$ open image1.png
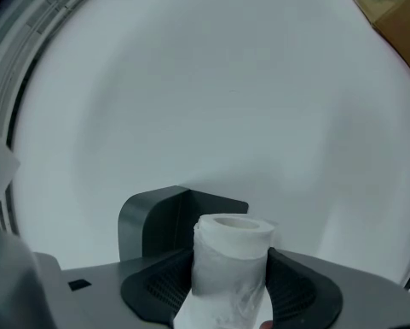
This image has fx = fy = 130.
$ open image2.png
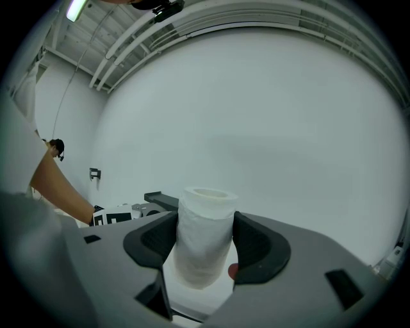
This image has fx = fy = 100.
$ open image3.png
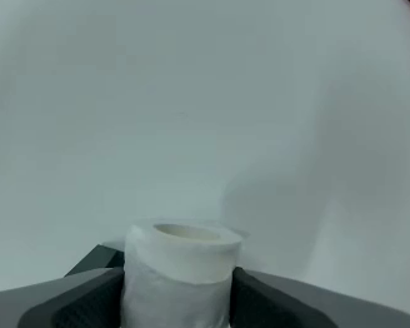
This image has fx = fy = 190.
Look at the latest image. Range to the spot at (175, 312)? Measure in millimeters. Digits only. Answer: 67
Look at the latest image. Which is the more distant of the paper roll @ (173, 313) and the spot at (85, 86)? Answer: spot at (85, 86)
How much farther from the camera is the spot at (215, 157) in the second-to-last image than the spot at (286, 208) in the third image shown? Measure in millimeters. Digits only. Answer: 154
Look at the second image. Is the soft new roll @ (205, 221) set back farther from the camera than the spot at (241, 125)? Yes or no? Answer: No.
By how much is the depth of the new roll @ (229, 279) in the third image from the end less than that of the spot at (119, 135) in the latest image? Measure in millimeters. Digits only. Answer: 85
